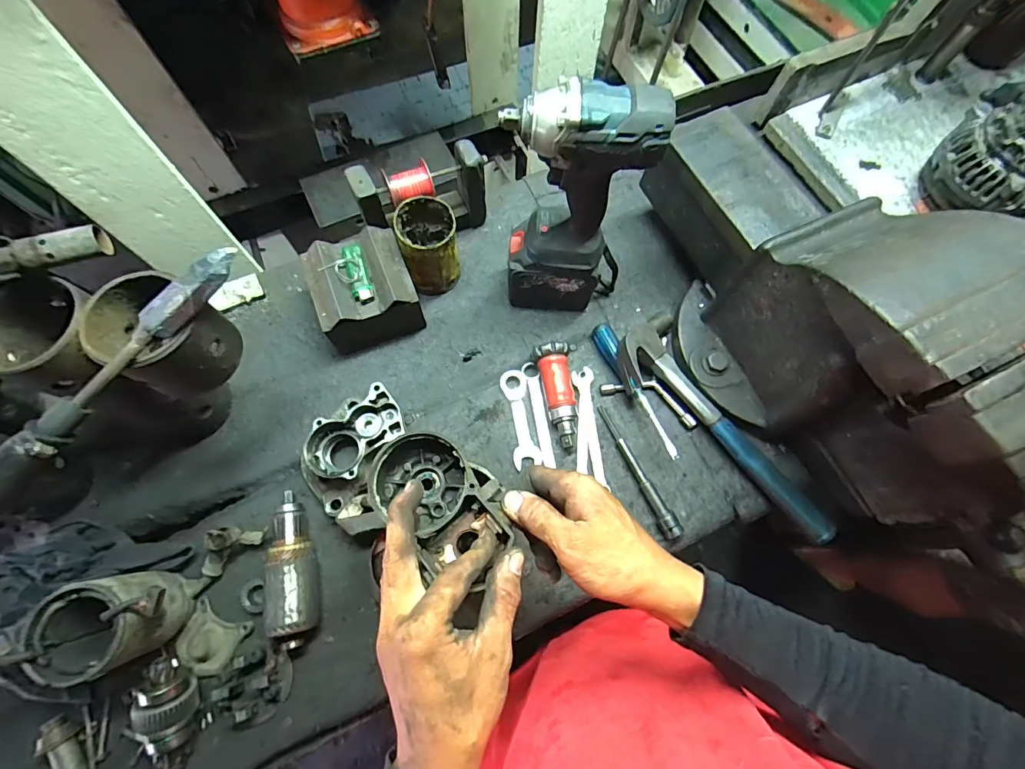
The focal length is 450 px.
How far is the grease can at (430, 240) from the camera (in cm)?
59.2
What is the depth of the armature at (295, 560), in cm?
49.8
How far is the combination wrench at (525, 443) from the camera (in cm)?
57.3
